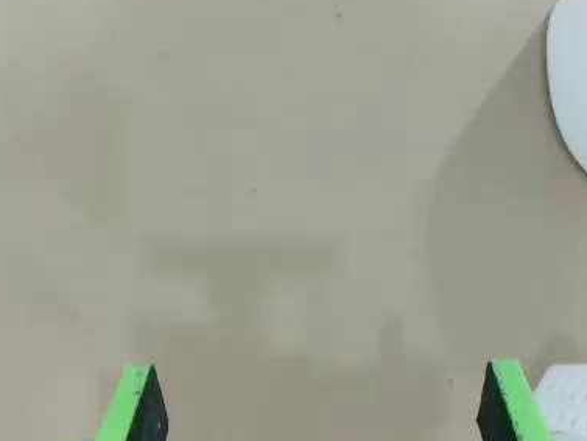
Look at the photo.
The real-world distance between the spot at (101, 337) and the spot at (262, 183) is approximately 10 cm.
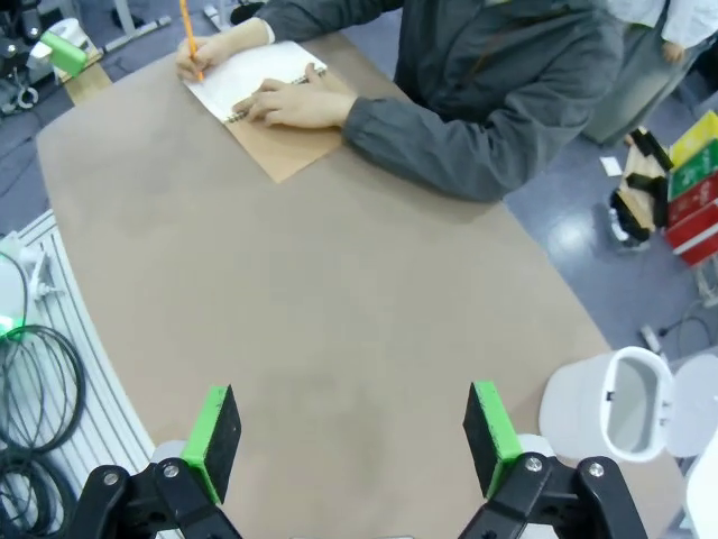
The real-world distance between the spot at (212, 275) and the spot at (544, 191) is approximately 169 cm.
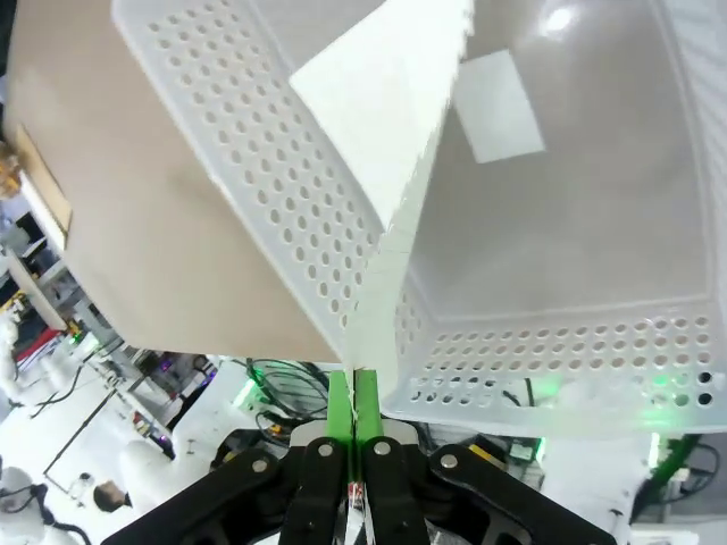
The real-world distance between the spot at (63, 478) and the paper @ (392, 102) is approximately 314 cm.
